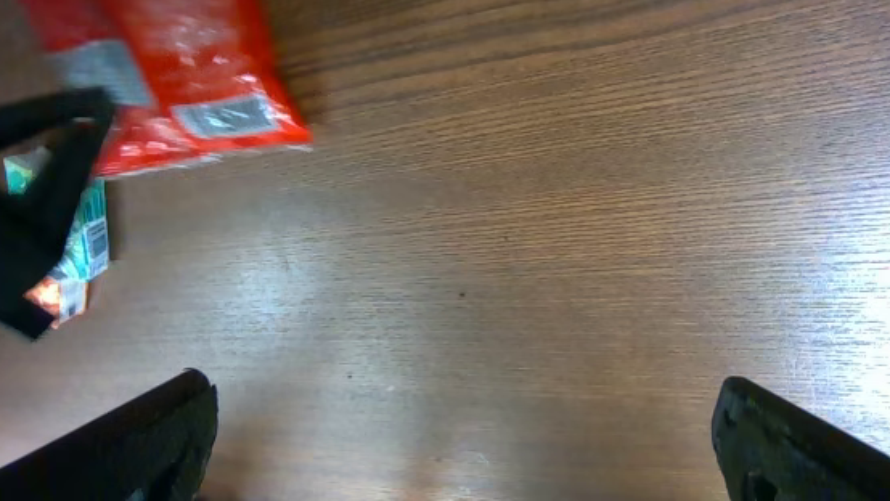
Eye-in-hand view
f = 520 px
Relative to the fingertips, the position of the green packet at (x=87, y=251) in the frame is higher.
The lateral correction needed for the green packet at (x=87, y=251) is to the left.
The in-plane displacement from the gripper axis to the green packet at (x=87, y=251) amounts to 24.7 cm to the left and 9.3 cm down.
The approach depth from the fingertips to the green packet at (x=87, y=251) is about 22.2 cm.
